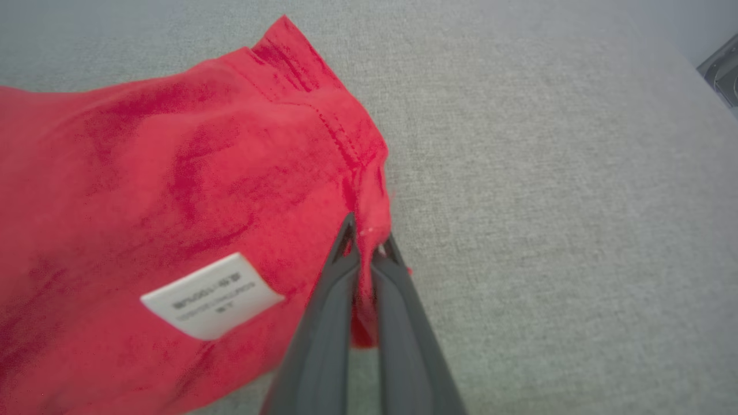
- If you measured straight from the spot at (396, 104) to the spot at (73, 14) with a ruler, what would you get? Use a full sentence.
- Between the spot at (396, 104) and the spot at (73, 14), the distance is 26.4cm.
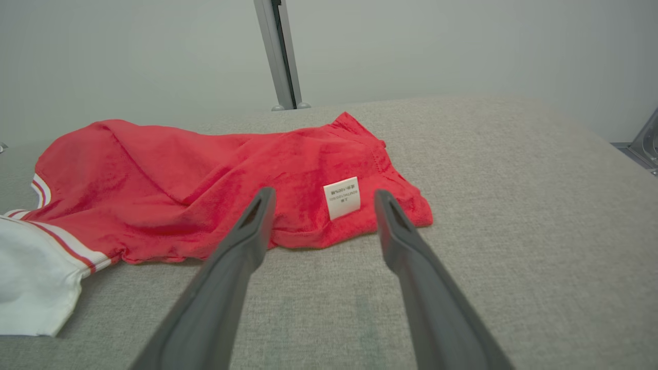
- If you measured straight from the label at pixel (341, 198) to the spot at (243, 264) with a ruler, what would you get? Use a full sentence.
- Between the label at pixel (341, 198) and the spot at (243, 264), the distance is 11.5cm.
